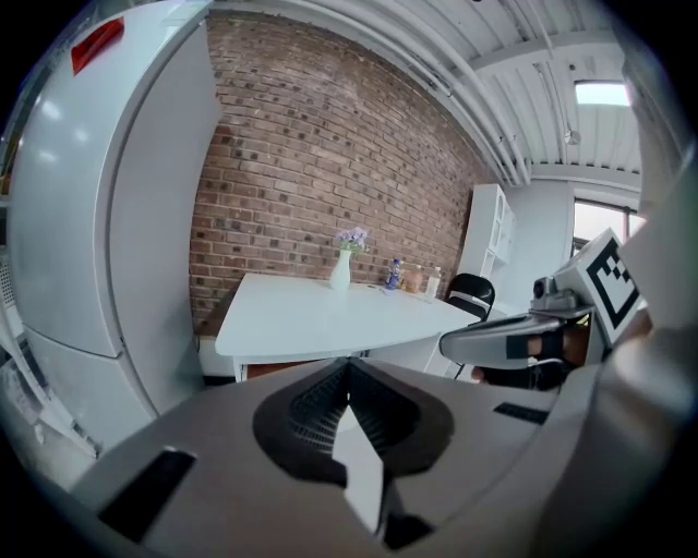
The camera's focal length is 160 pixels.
Query: Seen from the camera, which is farther off, the white table near <317, 317> or the vase near <340, 270>?
Result: The vase.
Query: Need the closer of the brick wall near <317, 152> and pixel <434, 280> to the camera.
Result: The brick wall near <317, 152>.
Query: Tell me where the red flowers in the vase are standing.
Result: The flowers are light purple rather than red, and their vase stands on the white table near the brick wall.
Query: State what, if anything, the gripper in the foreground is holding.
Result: A flat, pale, pointed piece appears between the dark gripper fingers, but it isn't clear whether it is a held object or just the gap between them.
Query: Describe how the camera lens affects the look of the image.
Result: The wide fisheye-style lens bends straight lines and leaves dark, rounded corners.
